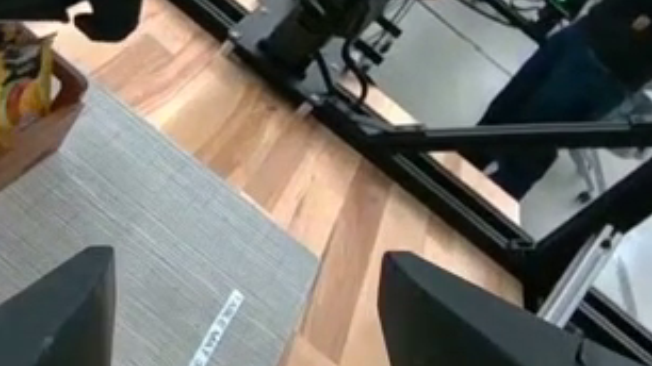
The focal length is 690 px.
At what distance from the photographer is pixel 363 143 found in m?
0.78

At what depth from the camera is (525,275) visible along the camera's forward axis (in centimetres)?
80.4

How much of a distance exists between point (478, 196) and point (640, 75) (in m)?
1.27

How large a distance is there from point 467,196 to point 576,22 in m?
1.28

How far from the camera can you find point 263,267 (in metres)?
0.54

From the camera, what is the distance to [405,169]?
787mm

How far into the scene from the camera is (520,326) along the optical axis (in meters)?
0.08

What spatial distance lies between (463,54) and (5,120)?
13.158 ft

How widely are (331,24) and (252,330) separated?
36.9 cm

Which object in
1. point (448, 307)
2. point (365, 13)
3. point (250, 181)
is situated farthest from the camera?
point (365, 13)

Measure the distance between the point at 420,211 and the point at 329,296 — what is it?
0.24m

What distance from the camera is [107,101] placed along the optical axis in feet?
1.81

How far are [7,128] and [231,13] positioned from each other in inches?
17.70

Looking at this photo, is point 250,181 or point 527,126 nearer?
point 250,181

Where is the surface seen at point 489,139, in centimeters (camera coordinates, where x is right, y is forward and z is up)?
(16.1, 74.4, 4.5)

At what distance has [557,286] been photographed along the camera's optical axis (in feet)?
2.49

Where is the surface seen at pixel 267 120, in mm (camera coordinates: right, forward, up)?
(-61, 703, 64)

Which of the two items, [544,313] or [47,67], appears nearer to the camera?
[47,67]

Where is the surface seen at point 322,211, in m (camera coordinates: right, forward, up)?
(-0.006, 0.652, -0.026)

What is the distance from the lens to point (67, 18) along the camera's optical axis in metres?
0.37

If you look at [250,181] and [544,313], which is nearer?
[250,181]

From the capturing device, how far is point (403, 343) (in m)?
0.10

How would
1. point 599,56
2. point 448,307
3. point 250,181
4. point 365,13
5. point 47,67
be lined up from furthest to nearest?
1. point 599,56
2. point 365,13
3. point 250,181
4. point 47,67
5. point 448,307
